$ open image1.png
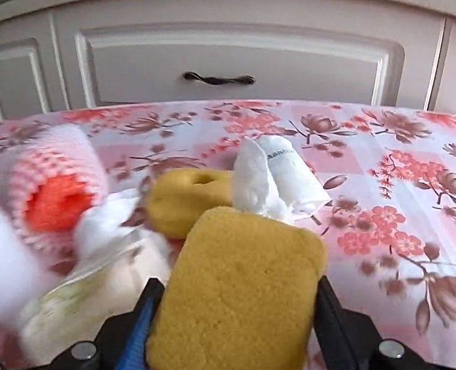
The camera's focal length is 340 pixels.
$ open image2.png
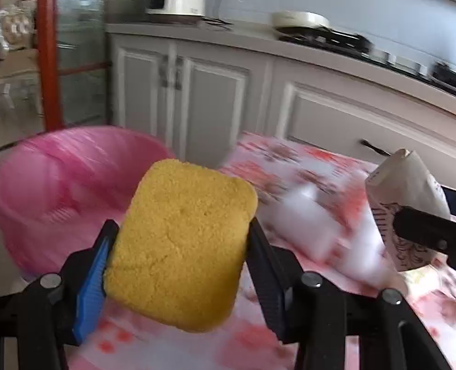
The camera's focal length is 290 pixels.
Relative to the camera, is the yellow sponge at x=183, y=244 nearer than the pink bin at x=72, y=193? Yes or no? yes
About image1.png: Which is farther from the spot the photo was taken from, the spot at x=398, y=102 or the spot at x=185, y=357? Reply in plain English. Between the spot at x=398, y=102 and the spot at x=185, y=357, the object deeper in the scene is the spot at x=398, y=102.
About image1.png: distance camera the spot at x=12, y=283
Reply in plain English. Looking through the camera, the spot at x=12, y=283 is about 17.3cm away.
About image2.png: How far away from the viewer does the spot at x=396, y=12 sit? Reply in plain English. The scene depth at the spot at x=396, y=12 is 90.2cm.
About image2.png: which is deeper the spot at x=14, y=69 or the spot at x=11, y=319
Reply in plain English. In terms of distance to the camera, between the spot at x=14, y=69 and the spot at x=11, y=319 the larger belongs to the spot at x=14, y=69.
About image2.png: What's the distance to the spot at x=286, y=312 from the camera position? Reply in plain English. Seen from the camera, the spot at x=286, y=312 lies at a depth of 7.4cm.
